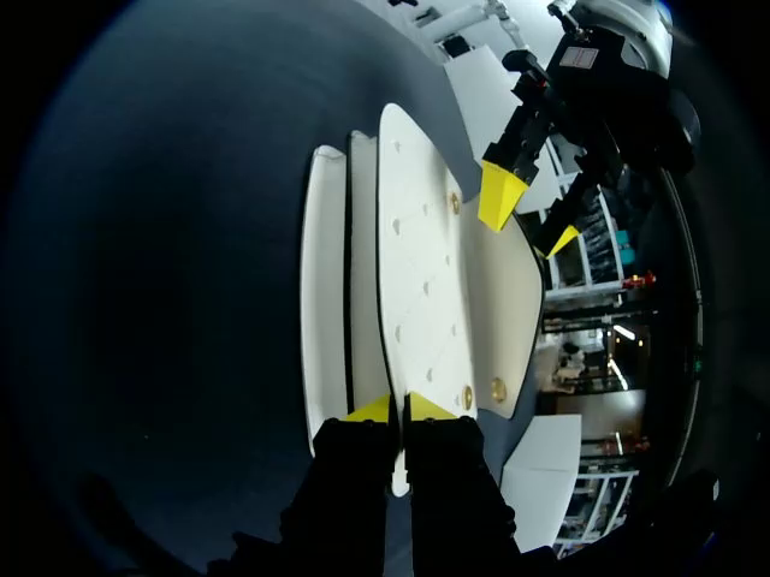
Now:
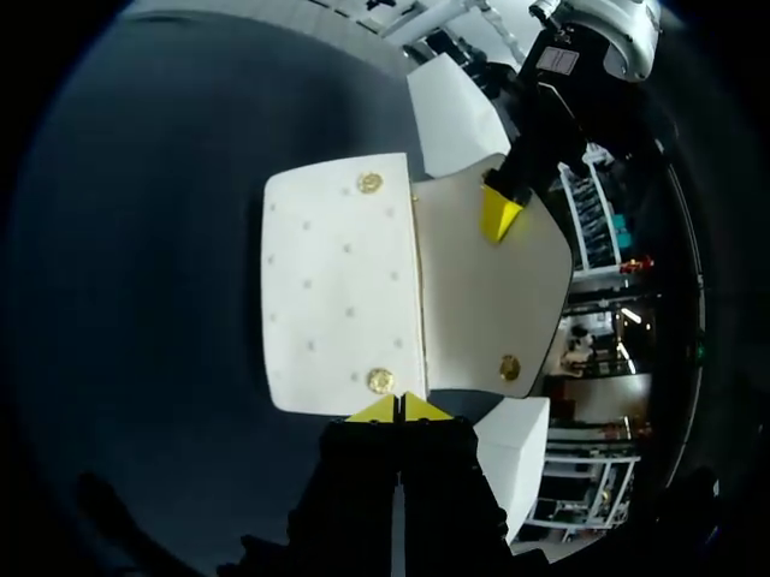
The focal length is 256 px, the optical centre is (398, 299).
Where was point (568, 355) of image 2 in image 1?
[560, 371]
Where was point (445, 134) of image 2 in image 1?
[495, 123]
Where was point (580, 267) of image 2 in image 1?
[582, 282]
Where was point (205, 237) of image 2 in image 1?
[207, 159]
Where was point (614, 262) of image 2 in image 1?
[616, 278]
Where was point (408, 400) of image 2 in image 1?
on the gripper
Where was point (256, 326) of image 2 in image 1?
[284, 331]
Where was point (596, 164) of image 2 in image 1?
hidden
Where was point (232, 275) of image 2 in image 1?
[246, 232]
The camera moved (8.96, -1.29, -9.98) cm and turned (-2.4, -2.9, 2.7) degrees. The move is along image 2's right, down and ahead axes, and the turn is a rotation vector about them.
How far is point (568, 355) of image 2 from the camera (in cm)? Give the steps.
In image 1: (560, 371)
Lens distortion: too large to triangulate
Depth: about 301.3 cm
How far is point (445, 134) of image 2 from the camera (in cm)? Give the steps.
In image 1: (495, 123)
Lens distortion: too large to triangulate
Depth: about 46.2 cm
